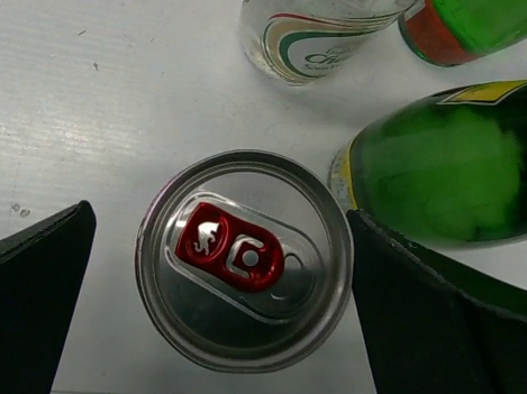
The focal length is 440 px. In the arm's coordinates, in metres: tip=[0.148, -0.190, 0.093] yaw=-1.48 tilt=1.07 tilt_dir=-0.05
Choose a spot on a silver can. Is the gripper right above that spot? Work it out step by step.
Silver can: at (244, 244)
Going straight down, the gripper lands at: (216, 217)
Gap right in the picture ≈ -0.003 m
Gap up in the picture ≈ -0.008 m
Picture right, in the arm's axes = (cos(yaw), sin(yaw)) = (cos(-1.48), sin(-1.48)) = (0.091, -0.996)
Picture up, in the arm's axes = (-sin(yaw), cos(yaw)) = (0.996, 0.091)
Move = gap right × picture right + gap up × picture up = -0.003 × (0.091, -0.996) + (-0.008) × (0.996, 0.091) = (-0.008, 0.002) m
New position = tip + move = (0.148, -0.190) + (-0.008, 0.002) = (0.140, -0.188) m
Length of the move = √((-0.008)² + 0.002²) = 0.008 m
Lined up (within 0.02 m)? 0.008 < 0.02, so yes
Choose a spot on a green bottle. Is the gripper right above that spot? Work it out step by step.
Green bottle: at (481, 163)
Going straight down, the gripper lands at: (216, 217)
Gap right in the picture ≈ 0.084 m
Gap up in the picture ≈ 0.018 m
Picture right, in the arm's axes = (cos(yaw), sin(yaw)) = (cos(-1.48), sin(-1.48)) = (0.091, -0.996)
Picture up, in the arm's axes = (-sin(yaw), cos(yaw)) = (0.996, 0.091)
Move = gap right × picture right + gap up × picture up = 0.084 × (0.091, -0.996) + 0.018 × (0.996, 0.091) = (0.026, -0.082) m
New position = tip + move = (0.148, -0.190) + (0.026, -0.082) = (0.174, -0.272) m
Length of the move = √(0.026² + (-0.082)²) = 0.086 m
Lined up (within 0.02 m)? 0.086 ≥ 0.02, so no
